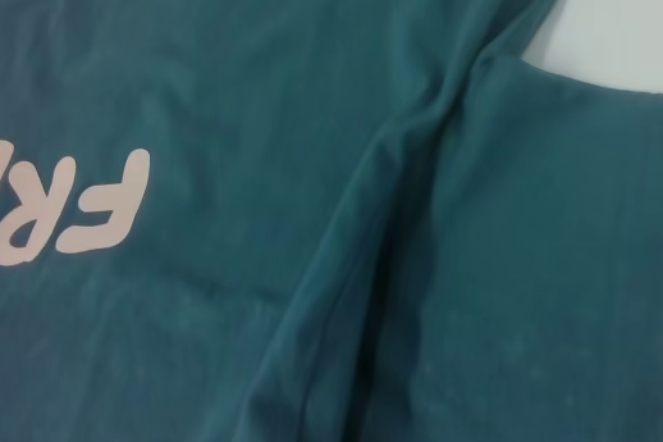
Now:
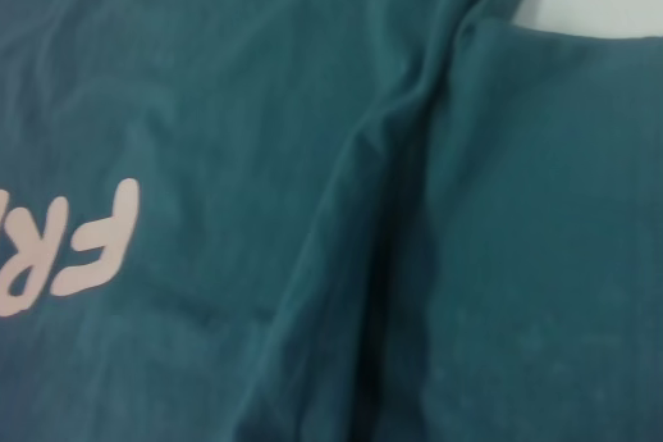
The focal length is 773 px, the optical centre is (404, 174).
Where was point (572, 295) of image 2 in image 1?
[555, 312]
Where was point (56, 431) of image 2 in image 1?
[54, 381]
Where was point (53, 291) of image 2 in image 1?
[57, 247]
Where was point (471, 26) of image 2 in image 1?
[487, 57]
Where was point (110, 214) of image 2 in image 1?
[120, 181]
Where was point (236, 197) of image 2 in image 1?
[248, 183]
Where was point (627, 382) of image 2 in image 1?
[595, 392]
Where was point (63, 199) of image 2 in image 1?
[71, 159]
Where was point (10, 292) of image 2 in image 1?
[12, 243]
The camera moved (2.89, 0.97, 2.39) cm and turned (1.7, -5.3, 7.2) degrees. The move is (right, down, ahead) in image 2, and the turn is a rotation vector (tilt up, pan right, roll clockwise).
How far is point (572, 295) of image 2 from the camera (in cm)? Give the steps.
In image 1: (555, 312)
Lens distortion: small
Corrected for the turn = (555, 312) rotated by (-1.7, 5.3, -7.2) degrees = (650, 314)
Disparity in x = 650 - 572 = 78 px
Pixels from centre = 650 - 404 = 246 px
Depth = (focal length * move right - pixels from centre * move ahead) / disparity = (773 * 2.89 - 246 * 2.39) / 78 = (2233.97 - 587.94) / 78 = 1646.03 / 78 = 21.1 cm
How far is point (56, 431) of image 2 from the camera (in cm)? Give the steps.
In image 1: (54, 381)
Lens distortion: small
Corrected for the turn = (54, 381) rotated by (-1.7, 5.3, -7.2) degrees = (163, 435)
Disparity in x = 163 - 56 = 107 px
Pixels from centre = 163 - 404 = -241 px
Depth = (focal length * move right - pixels from centre * move ahead) / disparity = (773 * 2.89 - (-241) * 2.39) / 107 = (2233.97 - (-575.99)) / 107 = 2809.96 / 107 = 26.3 cm
